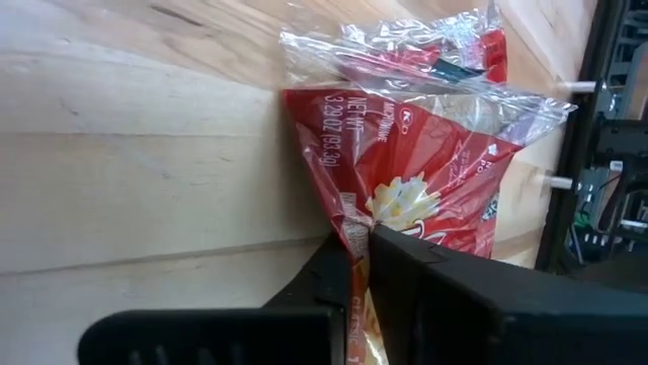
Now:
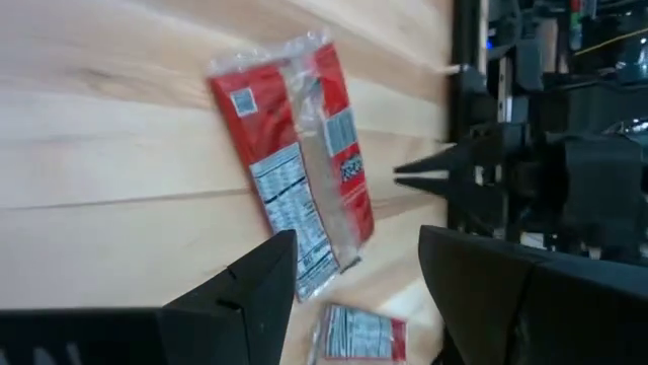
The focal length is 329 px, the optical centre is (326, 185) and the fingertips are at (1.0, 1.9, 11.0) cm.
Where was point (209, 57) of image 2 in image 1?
[345, 15]
